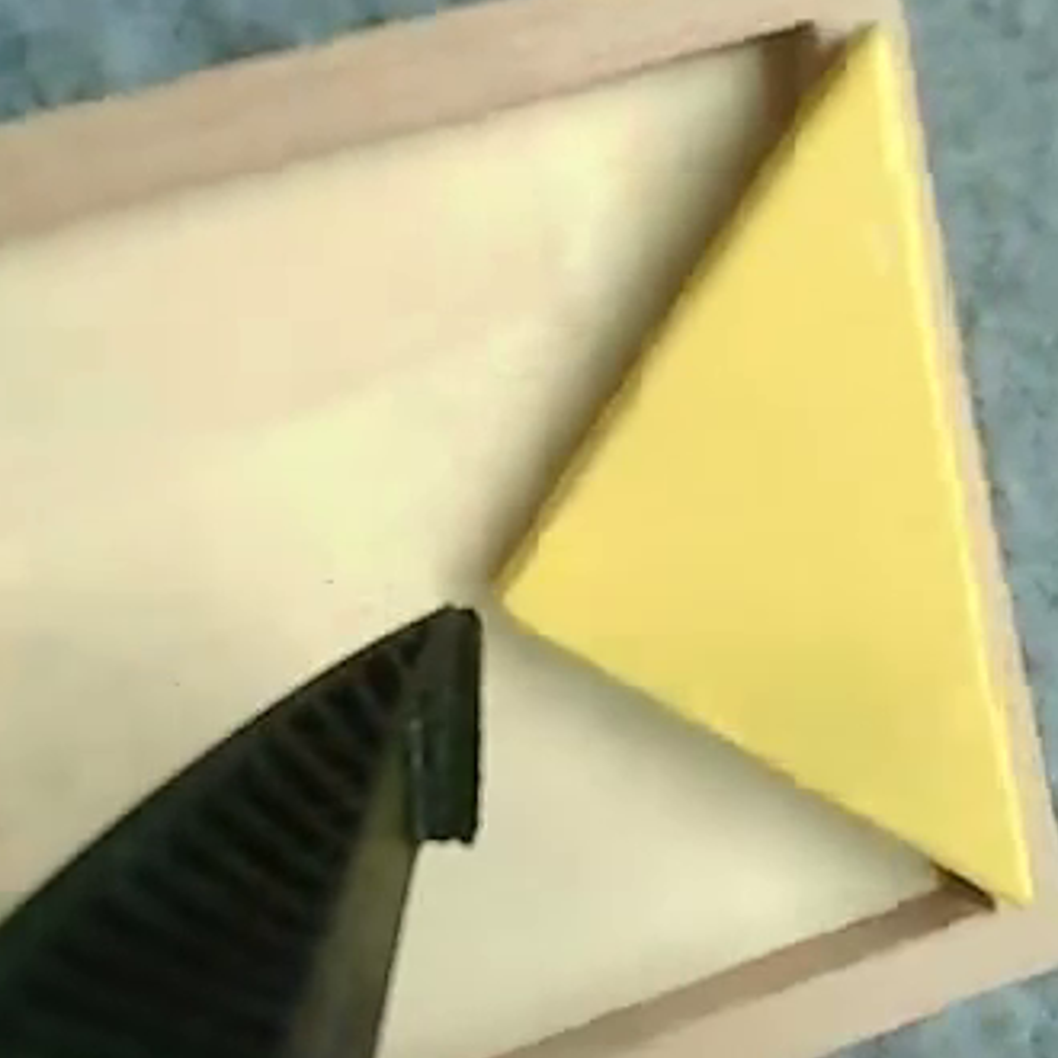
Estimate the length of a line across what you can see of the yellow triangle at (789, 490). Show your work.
True size ≈ 4.6 cm
Edge pixels: (533, 529), (964, 465)
Apparent size = √((964 - 533)² + (529 - 465)²) = 436 px
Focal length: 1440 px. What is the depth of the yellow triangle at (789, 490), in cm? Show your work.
Depth = focal length × true size / apparent size = 1440 × 4.6 / 436 = 15.2 cm
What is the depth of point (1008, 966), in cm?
16.8
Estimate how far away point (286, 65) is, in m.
0.136
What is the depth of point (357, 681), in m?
0.112
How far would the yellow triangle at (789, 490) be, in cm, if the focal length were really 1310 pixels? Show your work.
Depth = focal length × true size / apparent size = 1310 × 4.6 / 436 = 13.8 cm
